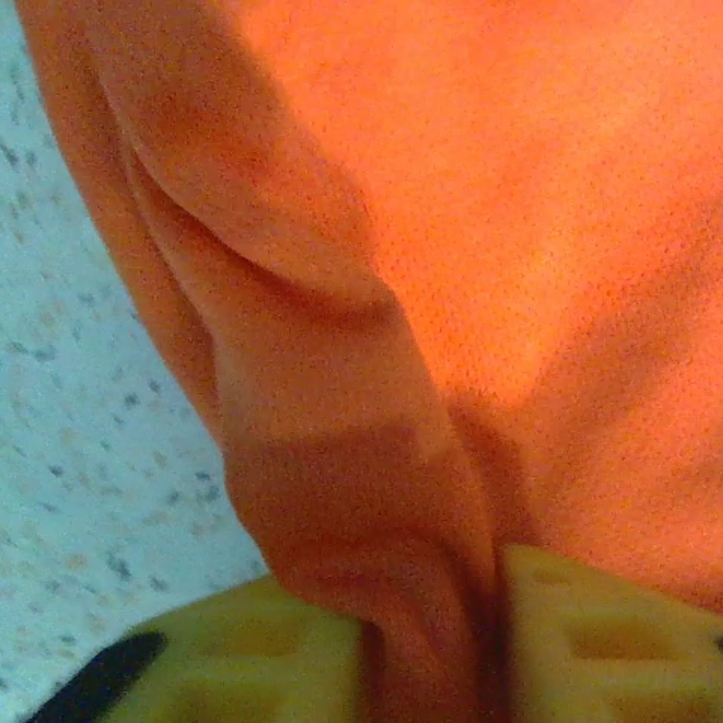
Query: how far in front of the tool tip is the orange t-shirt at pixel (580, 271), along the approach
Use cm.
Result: around 3.2 cm
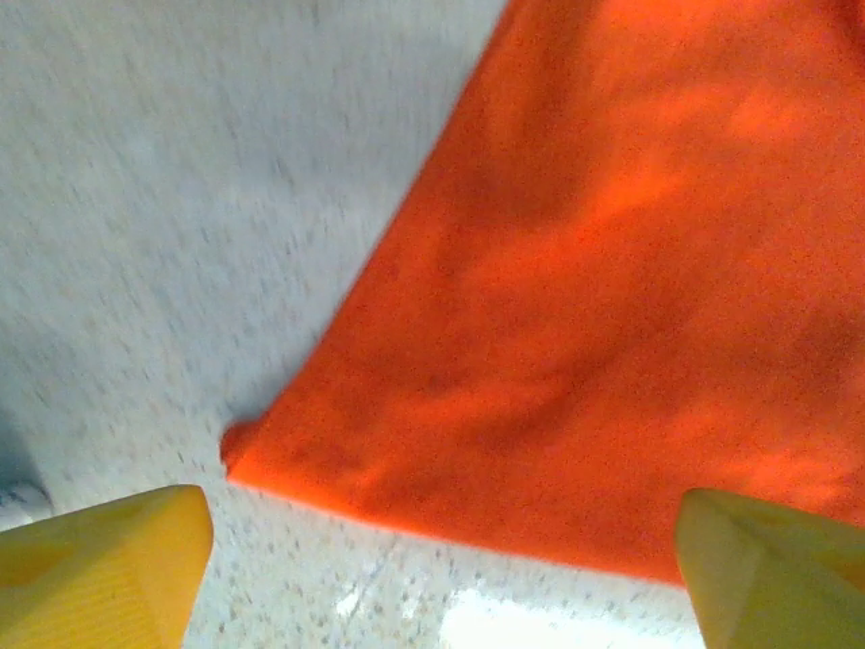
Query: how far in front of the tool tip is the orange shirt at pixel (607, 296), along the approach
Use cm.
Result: around 14.3 cm
